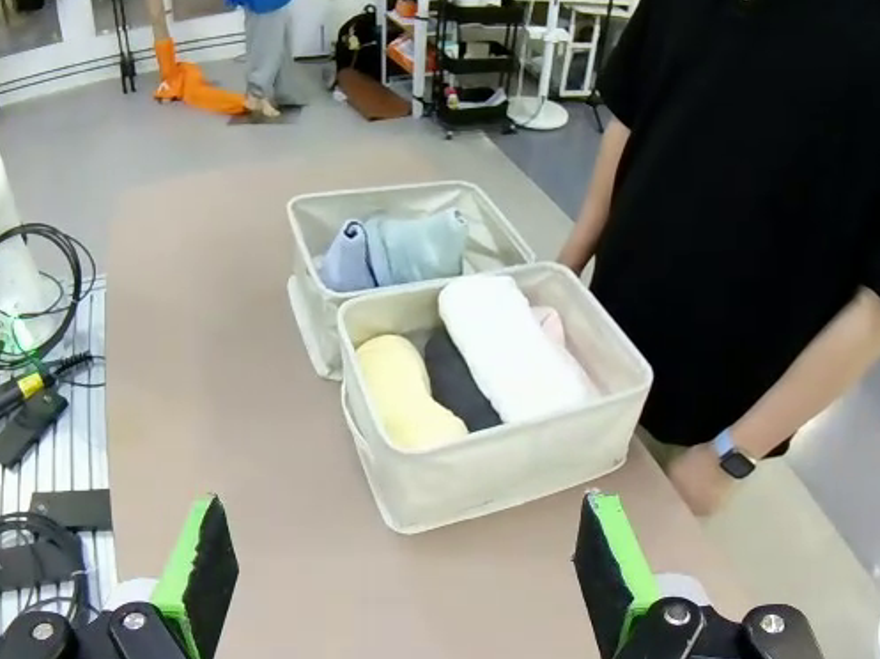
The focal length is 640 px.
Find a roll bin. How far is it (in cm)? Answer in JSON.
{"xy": [501, 475], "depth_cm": 60.4}
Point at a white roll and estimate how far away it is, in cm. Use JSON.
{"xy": [505, 346], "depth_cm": 65.9}
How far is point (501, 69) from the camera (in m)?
3.09
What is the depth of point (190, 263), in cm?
95.4
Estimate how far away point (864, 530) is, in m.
1.53
